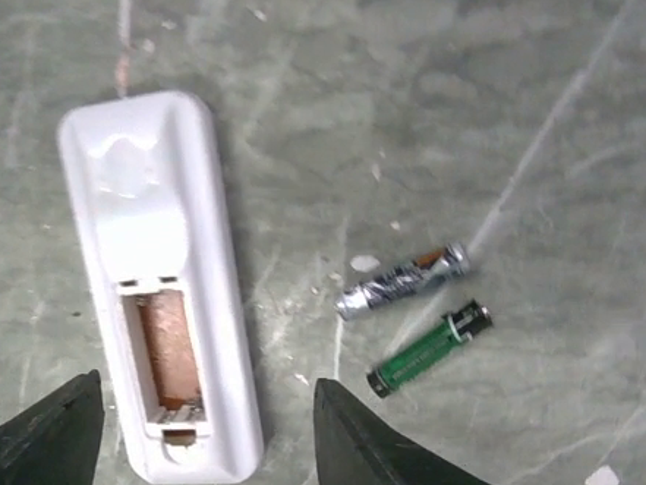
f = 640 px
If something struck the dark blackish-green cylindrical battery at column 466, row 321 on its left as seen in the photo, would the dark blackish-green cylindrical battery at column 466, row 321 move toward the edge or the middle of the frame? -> The edge.
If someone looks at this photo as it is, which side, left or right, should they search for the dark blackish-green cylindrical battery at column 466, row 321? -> Right.
